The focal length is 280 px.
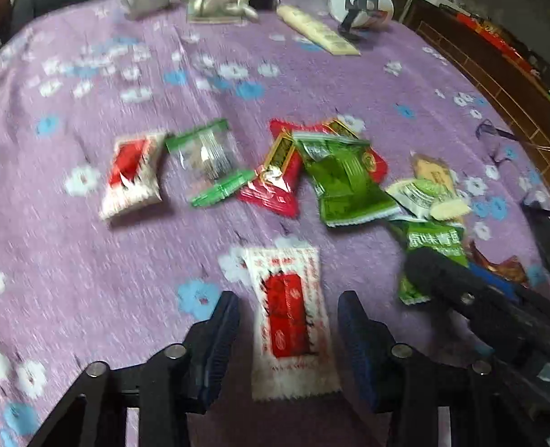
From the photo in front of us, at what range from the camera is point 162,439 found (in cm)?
4.4

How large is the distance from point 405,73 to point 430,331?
33.3 centimetres

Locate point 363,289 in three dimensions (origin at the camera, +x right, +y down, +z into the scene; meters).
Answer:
(0.048, 0.036, 0.143)

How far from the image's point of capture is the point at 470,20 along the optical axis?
2.063ft

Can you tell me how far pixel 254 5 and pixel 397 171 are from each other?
0.367m

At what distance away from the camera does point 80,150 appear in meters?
0.159

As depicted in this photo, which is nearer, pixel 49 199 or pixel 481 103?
pixel 49 199

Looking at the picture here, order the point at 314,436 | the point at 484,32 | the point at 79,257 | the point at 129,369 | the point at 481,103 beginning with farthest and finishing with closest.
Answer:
the point at 484,32 → the point at 481,103 → the point at 79,257 → the point at 314,436 → the point at 129,369

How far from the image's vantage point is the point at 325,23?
37.9 centimetres

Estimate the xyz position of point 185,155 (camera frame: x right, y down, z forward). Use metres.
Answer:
(-0.053, -0.040, 0.156)

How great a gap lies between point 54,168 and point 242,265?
0.491 feet

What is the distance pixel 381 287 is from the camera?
146 millimetres

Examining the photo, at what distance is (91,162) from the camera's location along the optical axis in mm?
155

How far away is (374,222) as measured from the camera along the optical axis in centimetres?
16.9

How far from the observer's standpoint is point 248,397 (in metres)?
0.105

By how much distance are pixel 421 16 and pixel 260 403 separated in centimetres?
153.4

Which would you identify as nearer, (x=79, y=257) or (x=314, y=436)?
(x=314, y=436)

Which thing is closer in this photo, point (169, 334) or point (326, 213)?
point (169, 334)

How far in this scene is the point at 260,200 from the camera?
0.157 meters

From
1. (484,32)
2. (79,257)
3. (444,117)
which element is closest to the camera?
(79,257)

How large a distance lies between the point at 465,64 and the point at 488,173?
939 millimetres

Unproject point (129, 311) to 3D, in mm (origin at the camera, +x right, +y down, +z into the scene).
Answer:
(-70, 42, 116)

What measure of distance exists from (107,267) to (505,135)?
17.83 inches
